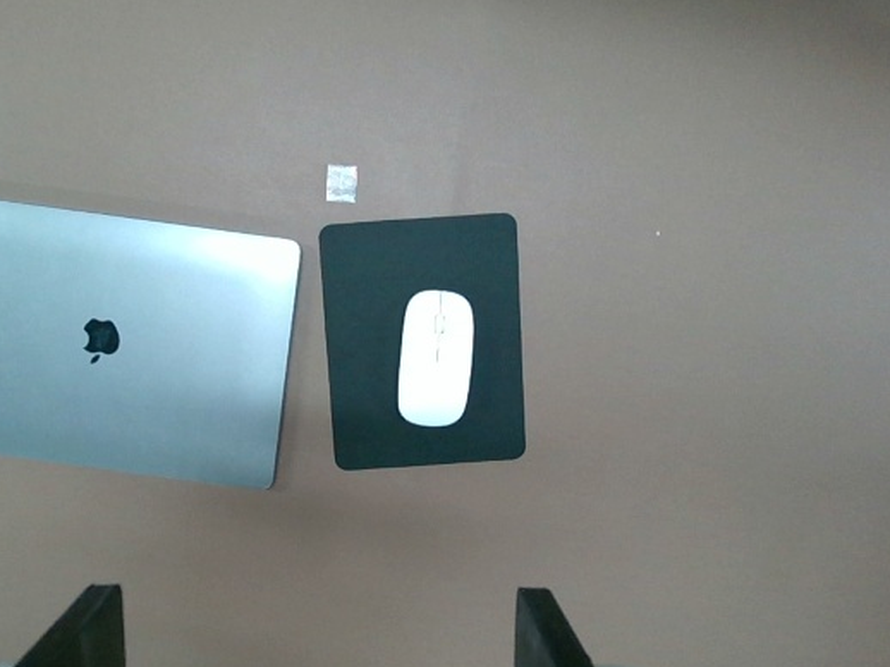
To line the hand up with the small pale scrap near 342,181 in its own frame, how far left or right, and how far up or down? It's 0.007 m left and 0.167 m up in the gripper's frame.
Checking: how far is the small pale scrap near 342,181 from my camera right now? 0.545 m, roughly.
